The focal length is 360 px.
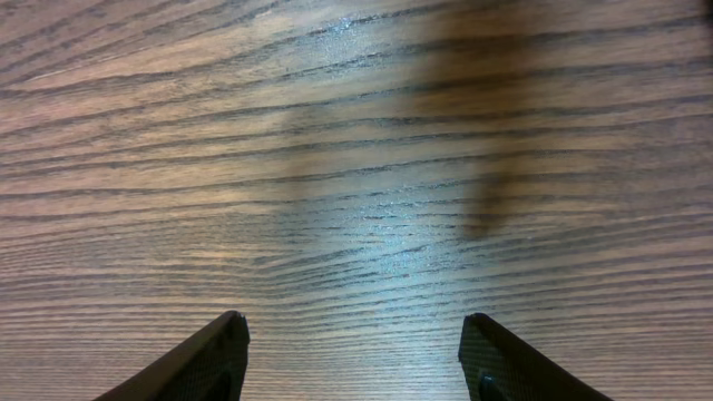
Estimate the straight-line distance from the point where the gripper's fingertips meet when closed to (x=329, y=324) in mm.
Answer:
48

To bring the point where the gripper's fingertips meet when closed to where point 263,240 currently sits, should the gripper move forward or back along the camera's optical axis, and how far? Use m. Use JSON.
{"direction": "forward", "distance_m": 0.030}

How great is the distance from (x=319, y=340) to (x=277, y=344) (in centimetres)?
1.9

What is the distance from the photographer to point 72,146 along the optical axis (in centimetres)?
11.8

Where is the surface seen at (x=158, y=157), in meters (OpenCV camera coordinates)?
(-0.062, -0.013, 0.115)

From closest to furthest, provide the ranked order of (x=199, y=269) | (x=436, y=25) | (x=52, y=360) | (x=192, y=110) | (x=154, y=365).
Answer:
(x=154, y=365)
(x=436, y=25)
(x=192, y=110)
(x=199, y=269)
(x=52, y=360)

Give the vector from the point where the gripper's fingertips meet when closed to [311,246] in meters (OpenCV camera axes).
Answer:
(-0.014, -0.019, 0.028)

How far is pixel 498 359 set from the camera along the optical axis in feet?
0.237

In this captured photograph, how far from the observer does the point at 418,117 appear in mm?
96

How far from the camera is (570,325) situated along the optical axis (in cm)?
12.2

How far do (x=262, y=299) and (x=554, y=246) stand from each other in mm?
103

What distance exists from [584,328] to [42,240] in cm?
20.5

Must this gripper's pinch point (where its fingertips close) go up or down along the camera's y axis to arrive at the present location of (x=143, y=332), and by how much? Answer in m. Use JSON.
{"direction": "down", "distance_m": 0.025}

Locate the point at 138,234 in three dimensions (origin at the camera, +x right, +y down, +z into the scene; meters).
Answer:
(-0.079, 0.013, 0.133)

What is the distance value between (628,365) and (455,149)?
0.104 metres

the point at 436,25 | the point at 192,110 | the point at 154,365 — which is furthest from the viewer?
the point at 192,110

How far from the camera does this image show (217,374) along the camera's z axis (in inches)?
3.03

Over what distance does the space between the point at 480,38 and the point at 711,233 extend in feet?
0.277

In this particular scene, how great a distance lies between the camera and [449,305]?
126mm

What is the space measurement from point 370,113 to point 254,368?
0.127m

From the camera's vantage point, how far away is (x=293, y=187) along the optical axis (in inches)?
4.44

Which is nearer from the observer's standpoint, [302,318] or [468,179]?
[468,179]

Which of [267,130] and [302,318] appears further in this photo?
[302,318]

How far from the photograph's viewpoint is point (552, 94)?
88 millimetres

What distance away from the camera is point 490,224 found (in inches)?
4.25

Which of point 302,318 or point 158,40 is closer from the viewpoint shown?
point 158,40

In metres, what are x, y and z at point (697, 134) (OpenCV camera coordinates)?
(0.084, -0.016, 0.088)
